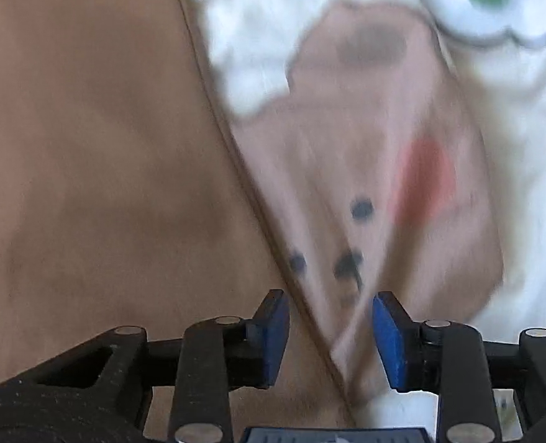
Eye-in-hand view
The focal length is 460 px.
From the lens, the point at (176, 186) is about 0.24 m away.
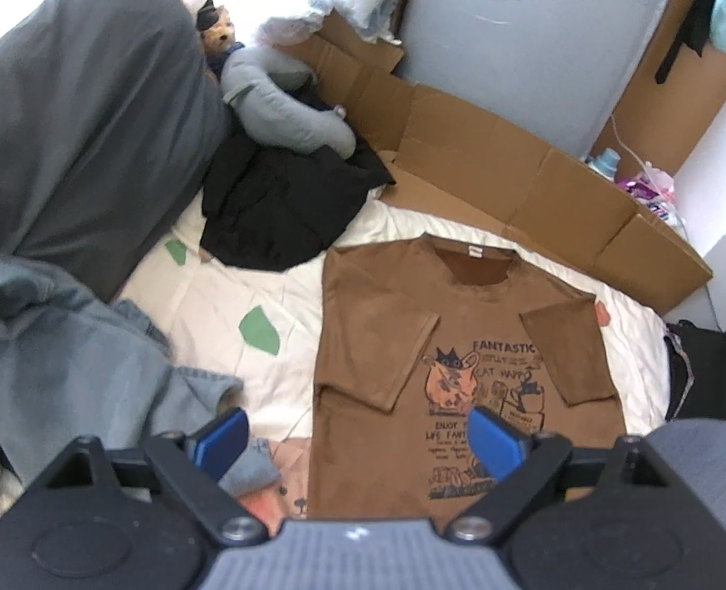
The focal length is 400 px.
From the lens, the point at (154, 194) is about 0.50 m away.
